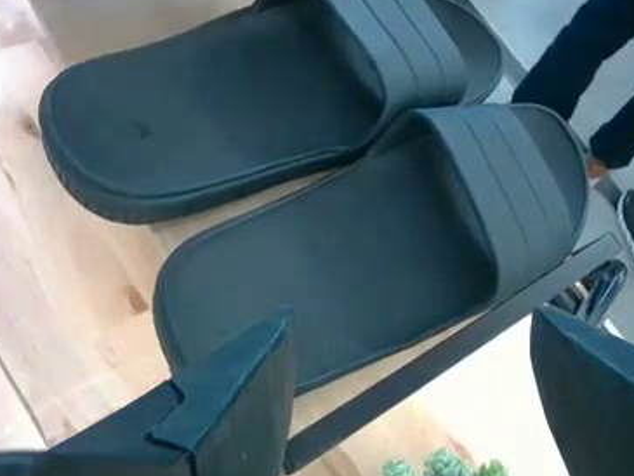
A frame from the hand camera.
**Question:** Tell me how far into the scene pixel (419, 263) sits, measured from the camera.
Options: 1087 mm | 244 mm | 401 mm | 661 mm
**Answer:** 244 mm

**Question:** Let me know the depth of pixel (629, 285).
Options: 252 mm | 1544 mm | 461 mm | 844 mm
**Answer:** 1544 mm

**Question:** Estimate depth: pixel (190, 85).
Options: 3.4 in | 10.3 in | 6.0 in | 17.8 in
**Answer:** 10.3 in

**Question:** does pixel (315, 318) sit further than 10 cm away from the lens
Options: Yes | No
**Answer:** Yes

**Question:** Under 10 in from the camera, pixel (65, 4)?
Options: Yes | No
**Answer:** No

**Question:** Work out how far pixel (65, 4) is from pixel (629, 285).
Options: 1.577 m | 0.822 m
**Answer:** 1.577 m

